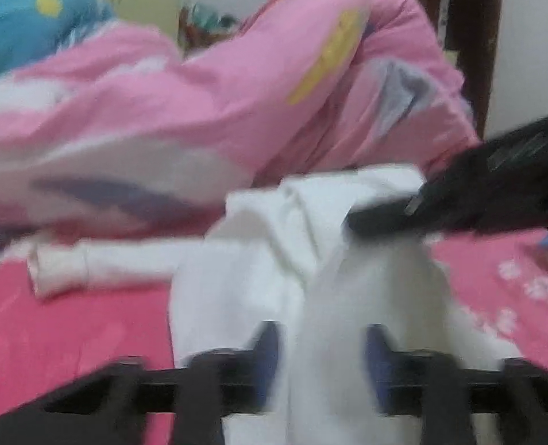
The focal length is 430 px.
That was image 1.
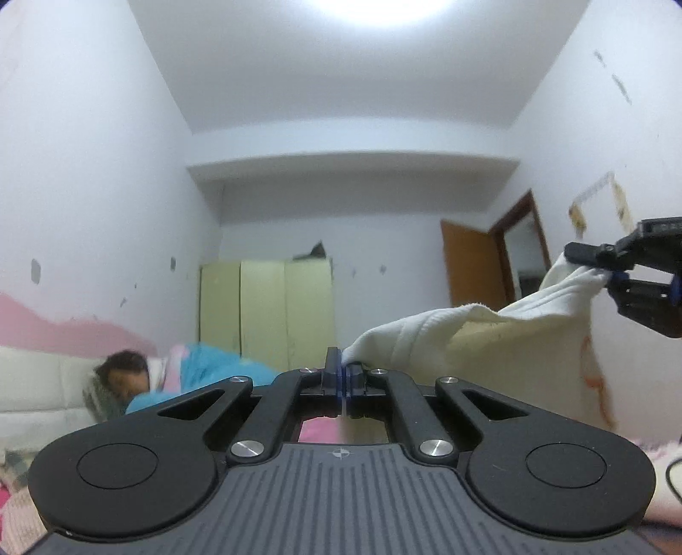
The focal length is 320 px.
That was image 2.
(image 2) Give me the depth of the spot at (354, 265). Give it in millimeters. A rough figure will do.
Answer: Close to 2701 mm.
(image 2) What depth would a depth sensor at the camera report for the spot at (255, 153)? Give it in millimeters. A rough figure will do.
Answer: Roughly 2053 mm from the viewpoint.
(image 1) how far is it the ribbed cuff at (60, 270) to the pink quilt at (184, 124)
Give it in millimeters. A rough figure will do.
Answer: That's roughly 212 mm.
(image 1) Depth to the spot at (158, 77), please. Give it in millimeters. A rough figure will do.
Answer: Looks like 522 mm.
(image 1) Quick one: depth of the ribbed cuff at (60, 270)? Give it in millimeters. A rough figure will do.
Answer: 390 mm, roughly.
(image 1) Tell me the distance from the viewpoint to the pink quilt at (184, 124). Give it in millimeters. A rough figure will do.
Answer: Looks like 481 mm.
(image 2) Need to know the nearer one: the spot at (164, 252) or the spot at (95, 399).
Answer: Closer: the spot at (95, 399)
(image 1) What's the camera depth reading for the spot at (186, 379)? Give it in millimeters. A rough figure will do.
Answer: 88 mm from the camera.
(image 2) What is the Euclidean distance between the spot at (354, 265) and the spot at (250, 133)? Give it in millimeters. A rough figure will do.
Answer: 1361 mm or so.
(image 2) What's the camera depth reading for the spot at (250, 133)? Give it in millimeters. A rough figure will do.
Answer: Roughly 2082 mm.
